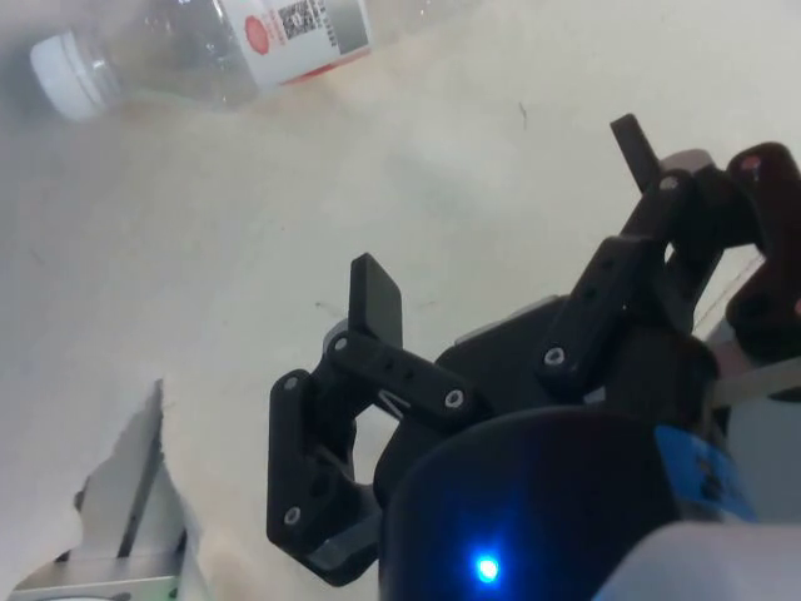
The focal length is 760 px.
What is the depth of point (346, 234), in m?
0.43
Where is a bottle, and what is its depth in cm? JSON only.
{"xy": [209, 53], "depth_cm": 27.8}
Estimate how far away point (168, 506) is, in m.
0.52
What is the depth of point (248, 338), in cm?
44.9
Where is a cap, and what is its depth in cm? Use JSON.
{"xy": [65, 78], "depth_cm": 27.9}
